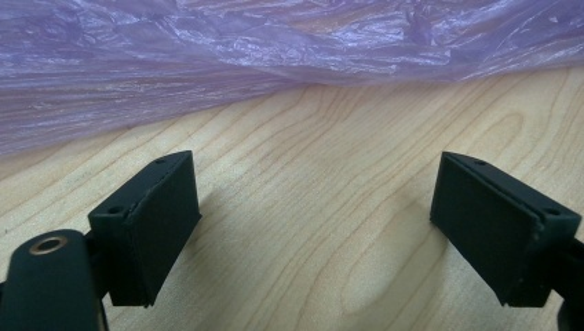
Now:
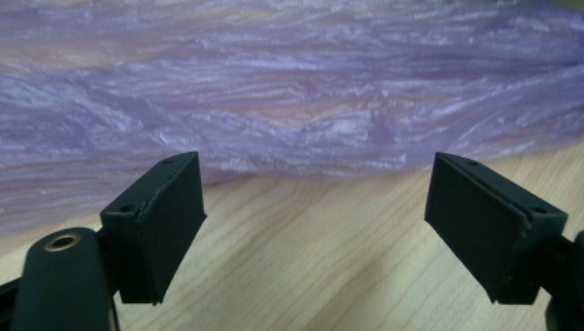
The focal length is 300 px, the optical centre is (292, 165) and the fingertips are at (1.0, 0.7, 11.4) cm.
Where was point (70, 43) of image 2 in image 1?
out of view
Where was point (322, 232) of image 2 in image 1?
[353, 149]
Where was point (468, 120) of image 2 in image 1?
[515, 22]
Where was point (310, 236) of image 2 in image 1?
[339, 154]
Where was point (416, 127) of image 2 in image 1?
[455, 33]
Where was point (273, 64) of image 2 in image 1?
out of view
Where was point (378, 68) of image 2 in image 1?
out of view
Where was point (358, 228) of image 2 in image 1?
[393, 144]
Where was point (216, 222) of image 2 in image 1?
[234, 142]
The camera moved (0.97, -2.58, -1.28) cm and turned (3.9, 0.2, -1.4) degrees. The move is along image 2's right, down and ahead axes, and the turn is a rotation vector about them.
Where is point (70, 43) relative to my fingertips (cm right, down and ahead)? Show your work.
In image 1: out of view, so can't triangulate
Depth by eye ≈ 16.0 cm
Right of the camera = (x - centre x) * depth / focal length = (70 - 292) * 16.0 / 300 = -11.8 cm
Down from the camera = (y - centre y) * depth / focal length = (43 - 165) * 16.0 / 300 = -6.5 cm
Offset = (right, down, depth) - fingertips = (-11.8, -6.5, 16.0) - (1.0, 0.7, 11.4) = (-12.8, -7.2, 4.6) cm
Between the fingers? no
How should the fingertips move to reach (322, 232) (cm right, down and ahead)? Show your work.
In image 1: (353, 149)
Lens distortion: small
Corrected for the turn = (353, 149) rotated by (-3.9, -0.2, 1.4) degrees = (352, 171)
Shift in y = 171 - 232 = -61 px
Pixels from centre = 171 - 165 = 6 px
Depth = (focal length * move down - pixels from centre * move ahead) / shift = (300 * (-2.58) - 6 * (-1.28)) / (-61) = (-774 - (-7.68)) / (-61) = -766.32 / (-61) = 12.6 cm
Right of the camera = (x - centre x) * depth / focal length = (322 - 292) * 12.6 / 300 = 1.3 cm
Down from the camera = (y - centre y) * depth / focal length = (232 - 165) * 12.6 / 300 = 2.8 cm
Offset = (right, down, depth) - fingertips = (1.3, 2.8, 12.6) - (1.0, 0.7, 11.4) = (0.3, 2.1, 1.2) cm
Between the fingers? no
